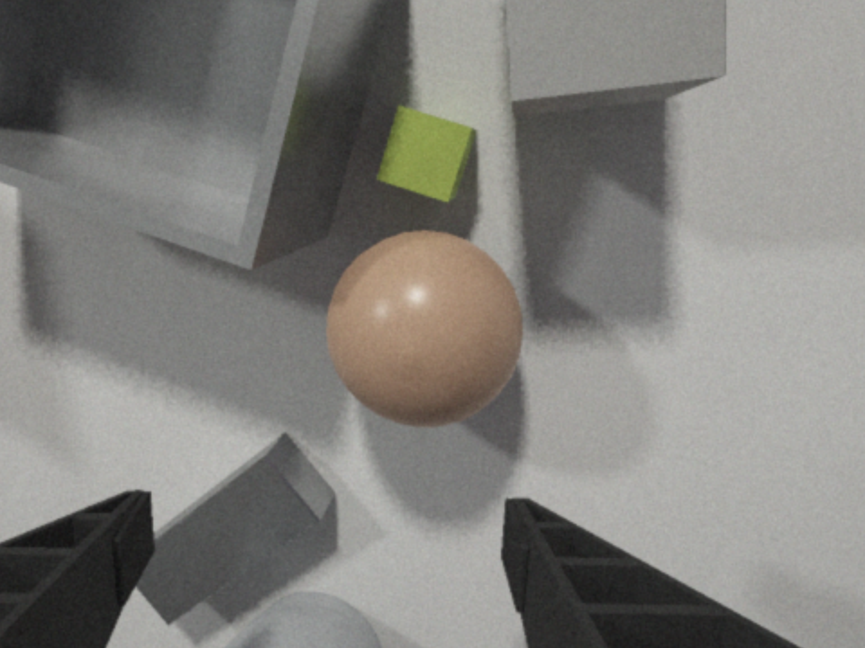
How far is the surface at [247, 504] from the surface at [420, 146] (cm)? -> 14
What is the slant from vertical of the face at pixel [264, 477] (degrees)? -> 90
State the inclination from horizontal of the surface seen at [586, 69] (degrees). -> 0
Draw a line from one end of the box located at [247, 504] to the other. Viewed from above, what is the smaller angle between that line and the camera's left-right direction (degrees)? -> 39
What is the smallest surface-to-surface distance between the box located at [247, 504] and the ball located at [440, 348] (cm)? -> 5
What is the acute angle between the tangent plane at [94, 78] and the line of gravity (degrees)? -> 90
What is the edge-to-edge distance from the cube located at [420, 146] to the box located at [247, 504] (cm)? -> 10
